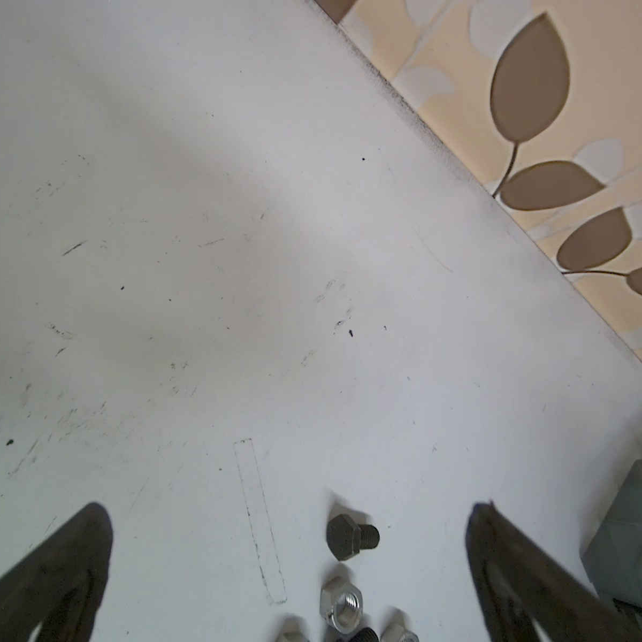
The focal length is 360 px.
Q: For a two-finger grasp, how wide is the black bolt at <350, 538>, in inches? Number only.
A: 1.2
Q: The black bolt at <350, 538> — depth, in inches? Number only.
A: 8.7
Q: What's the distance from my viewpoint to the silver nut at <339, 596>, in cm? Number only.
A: 21.6
